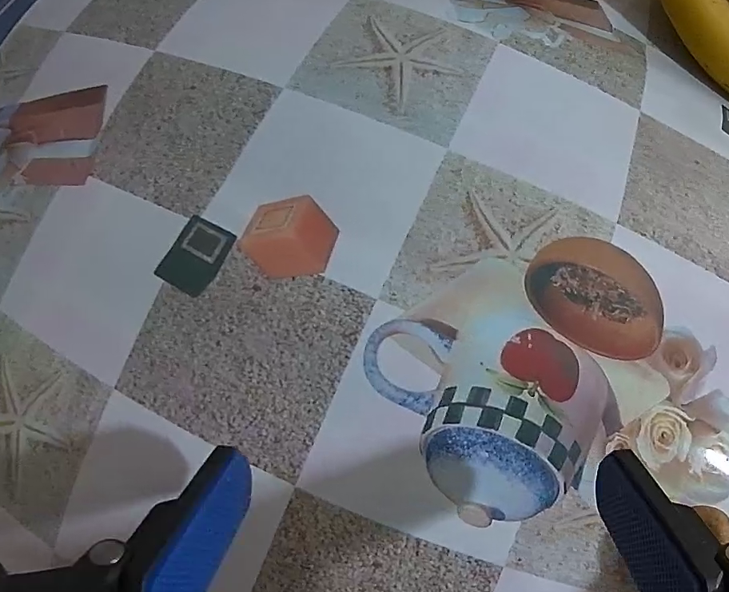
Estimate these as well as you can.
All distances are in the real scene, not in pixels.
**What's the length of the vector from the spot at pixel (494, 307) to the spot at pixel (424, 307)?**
0.9 in

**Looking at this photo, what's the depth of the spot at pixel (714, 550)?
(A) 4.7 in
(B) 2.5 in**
B

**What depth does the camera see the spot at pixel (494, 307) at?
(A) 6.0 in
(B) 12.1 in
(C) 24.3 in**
A

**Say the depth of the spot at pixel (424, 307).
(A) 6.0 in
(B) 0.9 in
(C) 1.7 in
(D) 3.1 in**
A

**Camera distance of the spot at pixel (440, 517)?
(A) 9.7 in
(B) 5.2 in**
B

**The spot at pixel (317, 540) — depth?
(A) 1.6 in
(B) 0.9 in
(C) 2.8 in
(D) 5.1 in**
D

